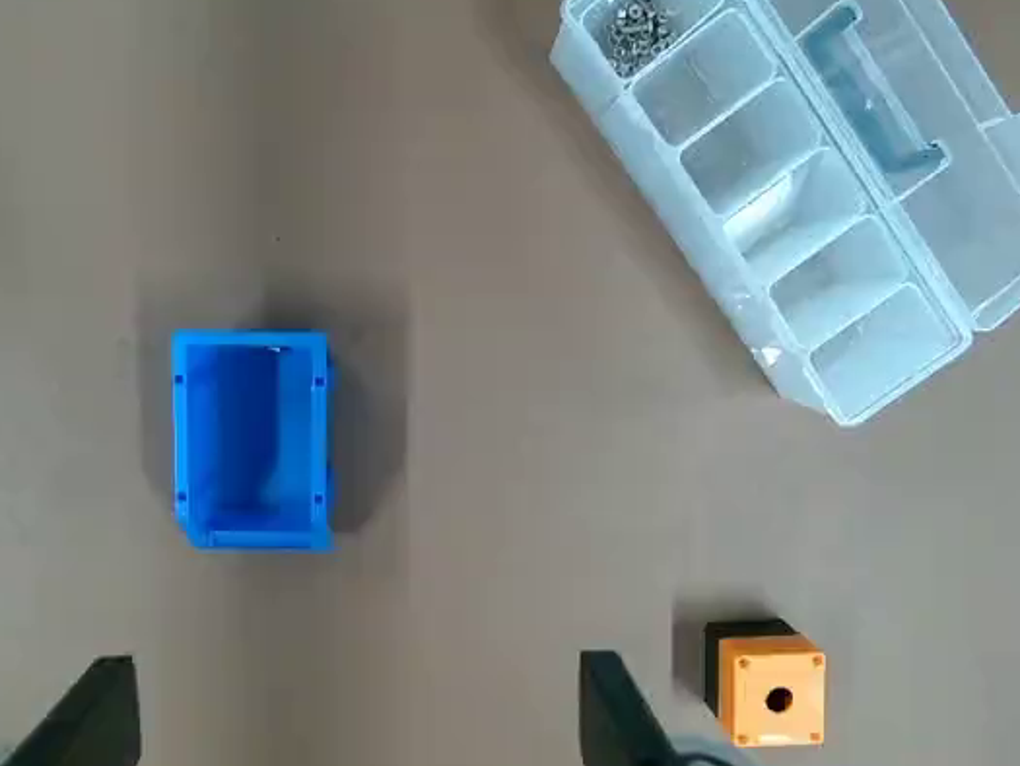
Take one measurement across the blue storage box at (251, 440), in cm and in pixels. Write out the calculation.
Physical span ≈ 11.1 cm
Edge pixels: (175, 440), (327, 440)
Apparent span = 327 - 175 = 152 px
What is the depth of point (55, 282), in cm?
62.4
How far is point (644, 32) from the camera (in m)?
0.572
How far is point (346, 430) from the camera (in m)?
0.634
